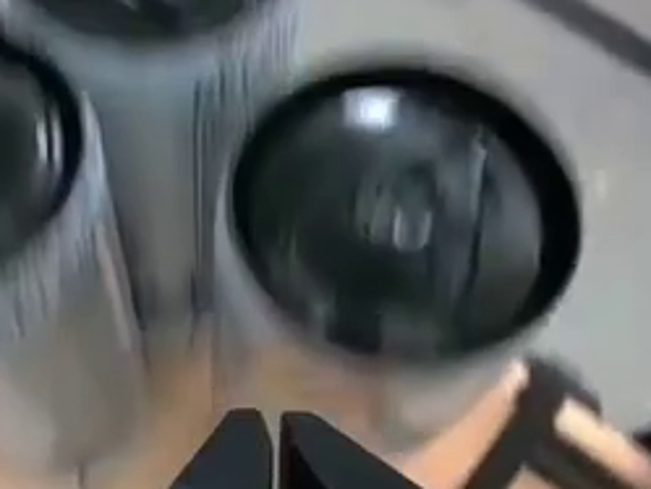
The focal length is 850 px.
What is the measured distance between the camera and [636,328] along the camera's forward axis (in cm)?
139.9

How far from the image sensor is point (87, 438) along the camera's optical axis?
20.1 centimetres

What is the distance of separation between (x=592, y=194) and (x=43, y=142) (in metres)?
1.448

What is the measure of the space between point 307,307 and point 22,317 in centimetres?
4.5

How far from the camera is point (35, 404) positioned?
0.530 feet

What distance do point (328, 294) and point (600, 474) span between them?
12.94 inches

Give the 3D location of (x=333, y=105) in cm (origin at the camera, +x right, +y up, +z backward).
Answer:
(0.1, 2.2, -14.2)

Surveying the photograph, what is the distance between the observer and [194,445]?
0.264 metres

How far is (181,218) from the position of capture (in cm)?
18.8

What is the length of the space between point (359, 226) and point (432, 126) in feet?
0.076

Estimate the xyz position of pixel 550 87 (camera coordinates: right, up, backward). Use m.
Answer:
(0.386, 0.272, -1.582)

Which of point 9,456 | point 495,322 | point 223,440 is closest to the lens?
point 223,440

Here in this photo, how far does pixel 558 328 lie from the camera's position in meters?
1.380

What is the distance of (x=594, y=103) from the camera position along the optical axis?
157.9 centimetres

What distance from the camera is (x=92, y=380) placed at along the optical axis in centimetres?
17.4

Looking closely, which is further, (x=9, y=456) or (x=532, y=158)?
(x=9, y=456)

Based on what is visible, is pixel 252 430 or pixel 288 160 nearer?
pixel 252 430

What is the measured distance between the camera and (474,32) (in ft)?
5.304

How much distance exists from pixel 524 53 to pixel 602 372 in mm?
597

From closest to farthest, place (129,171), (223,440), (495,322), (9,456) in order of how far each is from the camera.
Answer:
(223,440) → (495,322) → (129,171) → (9,456)

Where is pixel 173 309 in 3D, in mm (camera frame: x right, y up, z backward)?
(-43, -19, -237)

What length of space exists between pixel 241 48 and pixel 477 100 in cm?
4.1
